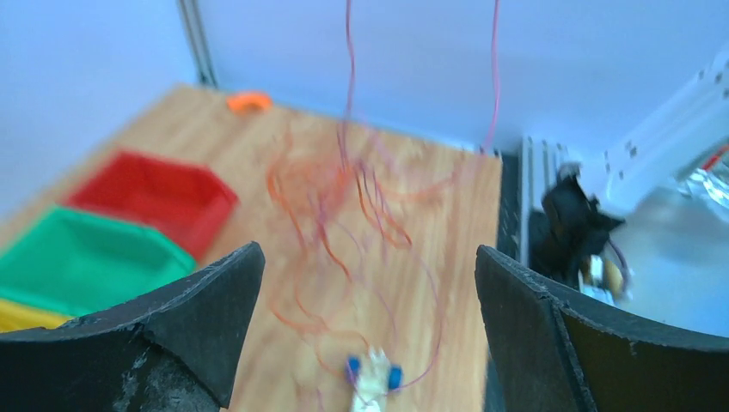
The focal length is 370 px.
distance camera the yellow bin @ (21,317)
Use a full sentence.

Seen from the camera, the yellow bin @ (21,317) lies at a depth of 368 millimeters.

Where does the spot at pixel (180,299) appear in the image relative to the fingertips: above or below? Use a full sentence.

The spot at pixel (180,299) appears below the fingertips in the image.

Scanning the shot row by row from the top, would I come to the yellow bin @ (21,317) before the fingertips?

No.

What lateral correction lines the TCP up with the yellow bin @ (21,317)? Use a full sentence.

With respect to the gripper tips, the lateral displacement of the yellow bin @ (21,317) is 348 millimeters to the left.

